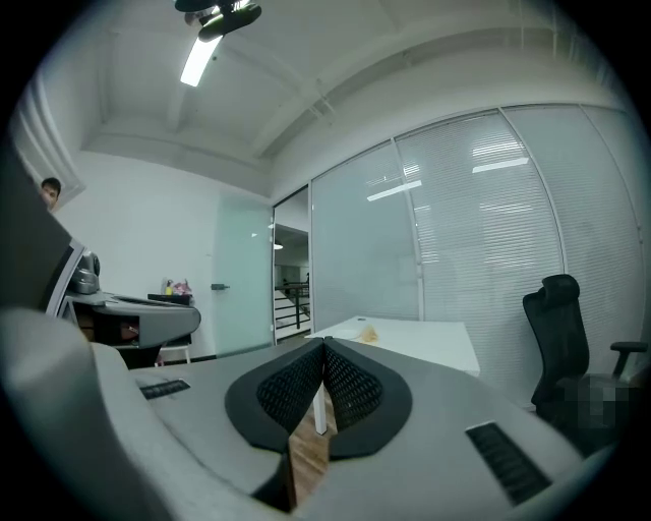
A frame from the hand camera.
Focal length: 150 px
Q: What depth would a depth sensor at the camera report for pixel (262, 278)?
A: Around 221 centimeters
Q: Can you measure pixel (256, 187) to pixel (335, 323)?
A: Around 244 centimeters
Q: Along the camera's viewing axis, how much farther is pixel (256, 187) than pixel (437, 191)?
A: Around 143 centimeters
Q: Please verify whether the lens is less than 50 centimeters from pixel (387, 183).
A: No
Q: If I'm looking through this camera, how far away is pixel (229, 177)?
A: Around 200 centimeters
Q: distance from camera to pixel (335, 323)?
A: Around 144 centimeters
Q: How far are pixel (437, 191) and pixel (262, 278) from each other?
A: Around 233 centimeters
